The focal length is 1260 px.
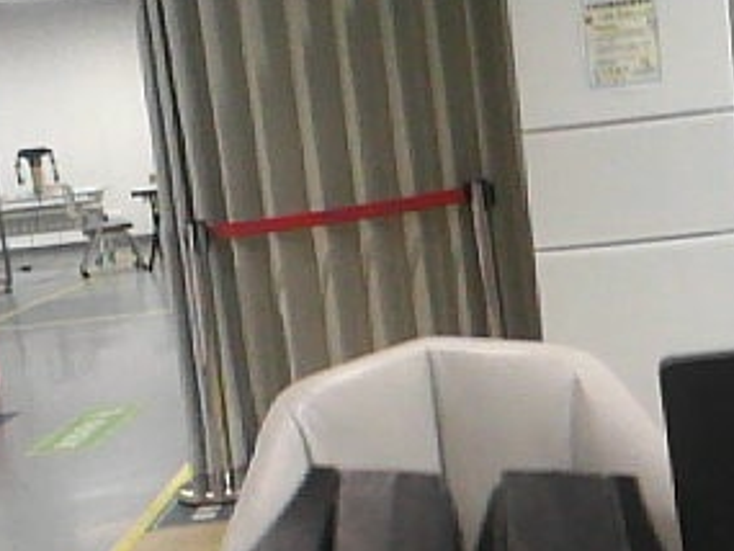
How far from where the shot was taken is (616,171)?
335.2cm

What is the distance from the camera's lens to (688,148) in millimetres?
3311

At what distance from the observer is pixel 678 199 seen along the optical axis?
333.7 centimetres

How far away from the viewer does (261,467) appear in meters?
1.24
